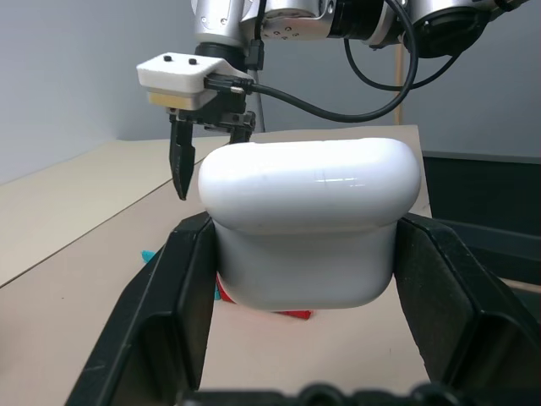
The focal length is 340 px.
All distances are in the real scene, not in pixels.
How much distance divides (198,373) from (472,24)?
1.111ft

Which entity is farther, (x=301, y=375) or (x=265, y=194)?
(x=301, y=375)

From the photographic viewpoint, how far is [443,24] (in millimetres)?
280

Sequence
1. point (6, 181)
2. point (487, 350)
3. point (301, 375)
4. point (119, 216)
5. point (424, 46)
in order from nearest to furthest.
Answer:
1. point (487, 350)
2. point (301, 375)
3. point (424, 46)
4. point (119, 216)
5. point (6, 181)

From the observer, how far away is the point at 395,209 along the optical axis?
7.4 cm

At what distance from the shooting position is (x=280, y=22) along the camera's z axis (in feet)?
0.968

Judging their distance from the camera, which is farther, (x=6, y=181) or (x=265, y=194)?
(x=6, y=181)

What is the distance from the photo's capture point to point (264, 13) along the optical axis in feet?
0.928

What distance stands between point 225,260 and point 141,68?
193mm

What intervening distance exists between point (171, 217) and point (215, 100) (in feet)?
0.576

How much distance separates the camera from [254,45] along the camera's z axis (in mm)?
299

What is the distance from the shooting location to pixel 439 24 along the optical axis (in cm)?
28.1

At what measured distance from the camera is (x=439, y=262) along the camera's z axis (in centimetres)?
6.9

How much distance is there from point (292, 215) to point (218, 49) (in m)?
0.258

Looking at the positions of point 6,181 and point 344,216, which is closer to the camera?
point 344,216

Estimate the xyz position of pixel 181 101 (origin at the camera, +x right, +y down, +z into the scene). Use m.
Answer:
(-0.065, -0.076, 0.241)

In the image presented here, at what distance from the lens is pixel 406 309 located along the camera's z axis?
0.084 m

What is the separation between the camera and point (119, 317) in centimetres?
6.1

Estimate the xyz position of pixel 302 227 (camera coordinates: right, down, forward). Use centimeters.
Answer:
(0.7, 0.5, 7.7)

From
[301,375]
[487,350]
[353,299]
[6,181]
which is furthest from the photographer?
[6,181]

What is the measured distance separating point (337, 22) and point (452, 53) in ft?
0.374

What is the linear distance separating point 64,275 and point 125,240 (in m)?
0.067

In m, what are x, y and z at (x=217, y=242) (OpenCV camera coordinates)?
(-0.014, 0.010, 0.089)
